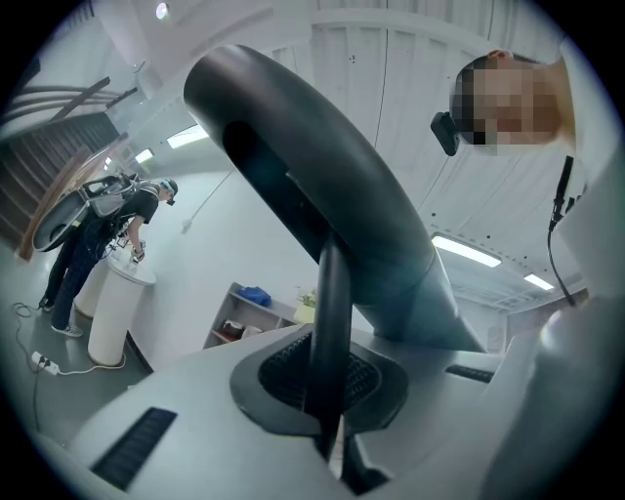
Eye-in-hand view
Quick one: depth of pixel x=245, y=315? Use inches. 29.4 inches
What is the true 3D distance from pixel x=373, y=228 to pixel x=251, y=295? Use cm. 75.3 centimeters
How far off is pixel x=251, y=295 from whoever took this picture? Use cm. 70.8 centimeters
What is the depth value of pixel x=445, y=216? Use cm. 146.8 centimeters
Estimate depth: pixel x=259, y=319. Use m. 0.734 meters
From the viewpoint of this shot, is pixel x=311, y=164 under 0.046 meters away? no
